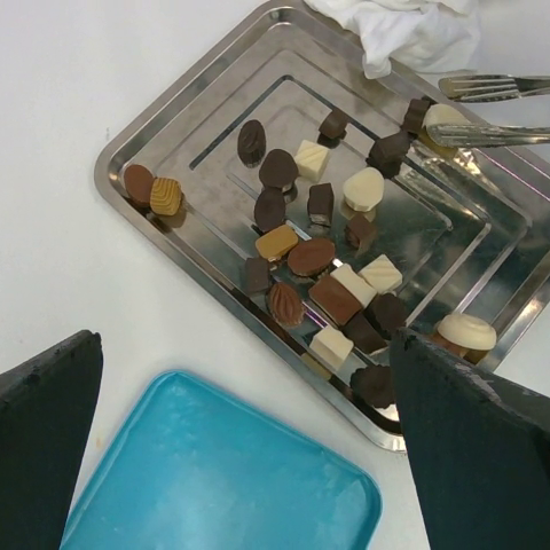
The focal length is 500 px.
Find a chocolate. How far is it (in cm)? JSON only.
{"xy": [251, 140], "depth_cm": 41.4}
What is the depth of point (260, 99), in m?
0.439
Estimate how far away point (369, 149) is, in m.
0.417
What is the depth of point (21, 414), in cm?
9.5
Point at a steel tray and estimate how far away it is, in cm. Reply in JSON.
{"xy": [487, 220], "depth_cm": 39.1}
